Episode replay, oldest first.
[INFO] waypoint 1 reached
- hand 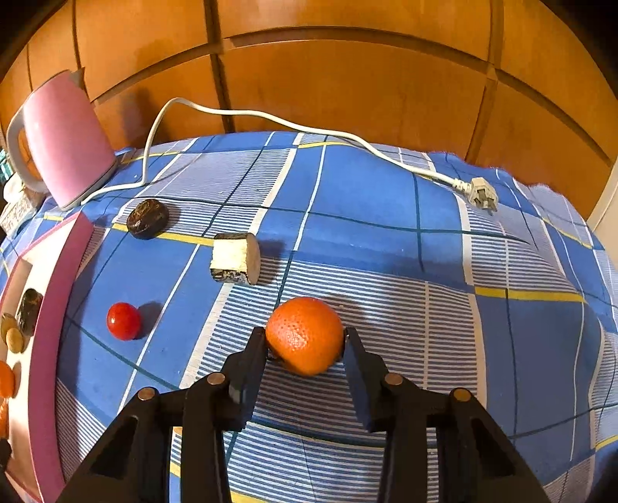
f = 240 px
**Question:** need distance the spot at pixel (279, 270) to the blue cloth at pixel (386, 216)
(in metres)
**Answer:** Approximately 0.100m.

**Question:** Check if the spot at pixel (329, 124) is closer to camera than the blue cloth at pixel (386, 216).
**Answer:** Nope

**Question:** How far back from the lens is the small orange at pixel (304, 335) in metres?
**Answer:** 0.098m, roughly.

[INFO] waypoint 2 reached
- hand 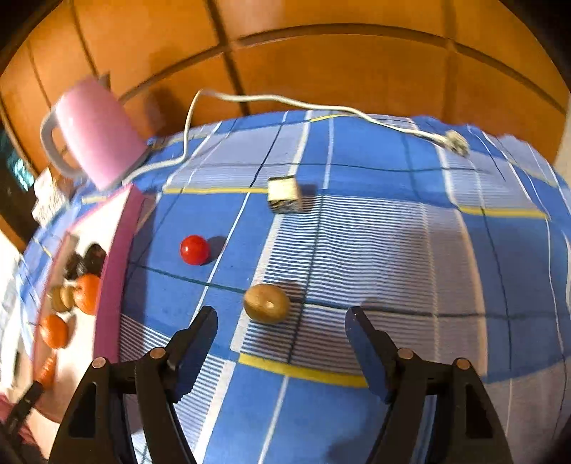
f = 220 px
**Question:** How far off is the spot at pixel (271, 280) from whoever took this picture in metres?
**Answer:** Approximately 0.161m.

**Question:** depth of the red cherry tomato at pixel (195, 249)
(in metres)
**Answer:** 0.168m, roughly.

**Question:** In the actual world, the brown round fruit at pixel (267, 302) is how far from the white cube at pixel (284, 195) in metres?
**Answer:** About 0.091m, straight-line.

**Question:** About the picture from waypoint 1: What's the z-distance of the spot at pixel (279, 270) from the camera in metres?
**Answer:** 0.161m from the camera.

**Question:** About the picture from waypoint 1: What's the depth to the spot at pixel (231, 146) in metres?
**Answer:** The depth is 0.278m.

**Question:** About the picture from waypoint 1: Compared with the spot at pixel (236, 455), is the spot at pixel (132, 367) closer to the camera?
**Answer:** Nope

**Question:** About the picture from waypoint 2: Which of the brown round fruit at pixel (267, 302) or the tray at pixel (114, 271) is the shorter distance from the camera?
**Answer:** The brown round fruit is closest.

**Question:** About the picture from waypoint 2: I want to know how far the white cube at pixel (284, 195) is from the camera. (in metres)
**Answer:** Close to 0.177m.

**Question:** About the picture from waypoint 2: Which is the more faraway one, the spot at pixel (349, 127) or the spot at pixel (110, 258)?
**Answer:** The spot at pixel (349, 127), it's more distant.

